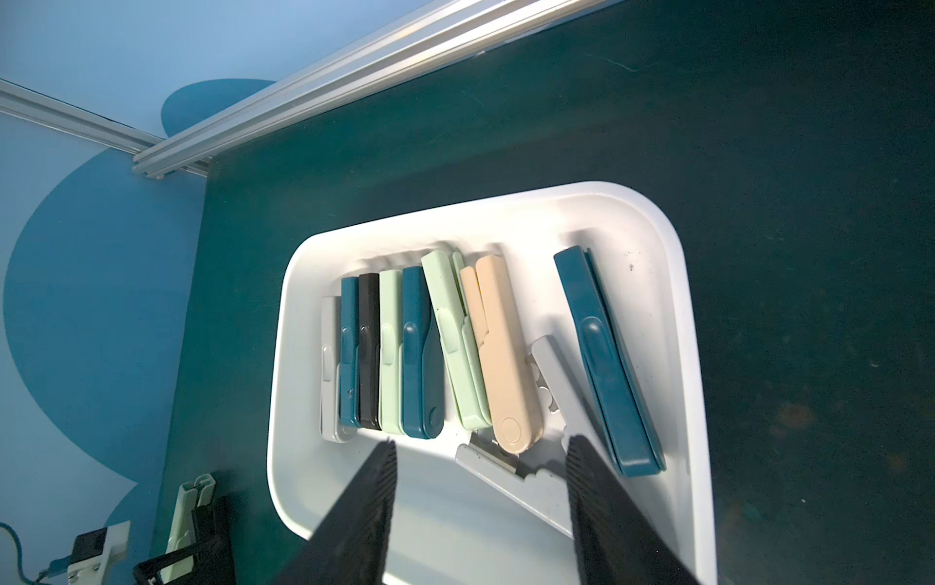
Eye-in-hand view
How far is the white storage box at pixel (672, 237) from where the fingertips are in cm? about 14.7 cm
